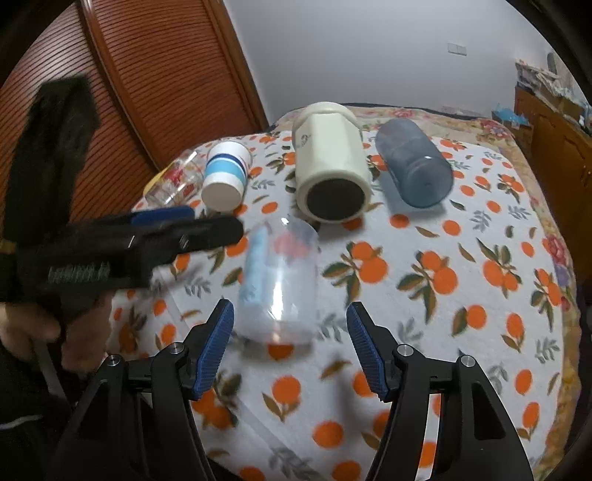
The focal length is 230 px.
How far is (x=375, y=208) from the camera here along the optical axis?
0.743ft

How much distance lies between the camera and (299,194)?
0.646 ft

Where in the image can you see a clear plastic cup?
(278, 281)

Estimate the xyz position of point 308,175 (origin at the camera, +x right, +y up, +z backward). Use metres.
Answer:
(0.016, 0.058, -0.183)

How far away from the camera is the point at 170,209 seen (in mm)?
181

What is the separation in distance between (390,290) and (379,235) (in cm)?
5.8

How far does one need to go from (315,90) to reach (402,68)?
33.75 inches

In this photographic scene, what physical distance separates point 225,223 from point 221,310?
0.151 feet

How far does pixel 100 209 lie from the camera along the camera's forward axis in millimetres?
624

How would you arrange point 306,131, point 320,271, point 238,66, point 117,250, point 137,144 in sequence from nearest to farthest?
point 117,250 → point 320,271 → point 306,131 → point 137,144 → point 238,66

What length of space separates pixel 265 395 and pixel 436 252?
183 mm

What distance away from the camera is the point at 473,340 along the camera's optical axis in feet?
0.383

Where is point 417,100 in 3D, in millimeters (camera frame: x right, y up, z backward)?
(1125, 1276, -1476)

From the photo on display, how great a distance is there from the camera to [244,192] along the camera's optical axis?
30.5cm

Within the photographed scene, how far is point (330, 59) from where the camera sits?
1.485 meters

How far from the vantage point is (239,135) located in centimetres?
118.2

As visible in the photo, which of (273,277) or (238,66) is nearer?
(273,277)

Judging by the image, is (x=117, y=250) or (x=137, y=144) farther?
(x=137, y=144)
